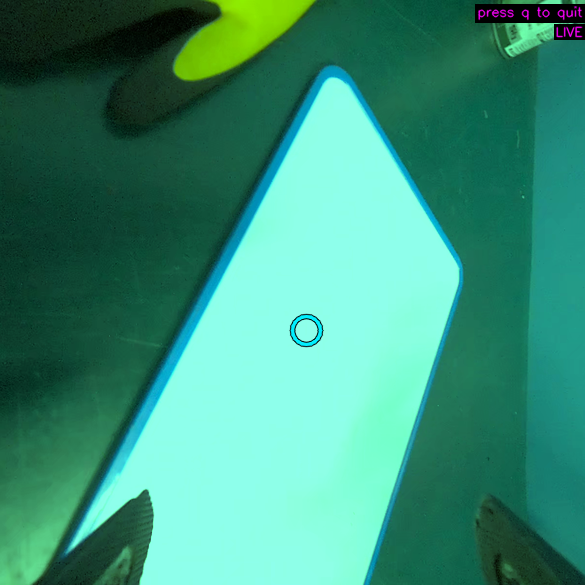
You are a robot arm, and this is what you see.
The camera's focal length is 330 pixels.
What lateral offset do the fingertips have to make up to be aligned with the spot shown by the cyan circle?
0.4 cm left
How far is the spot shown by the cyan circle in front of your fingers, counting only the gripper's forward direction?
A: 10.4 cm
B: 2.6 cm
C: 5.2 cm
A: 10.4 cm
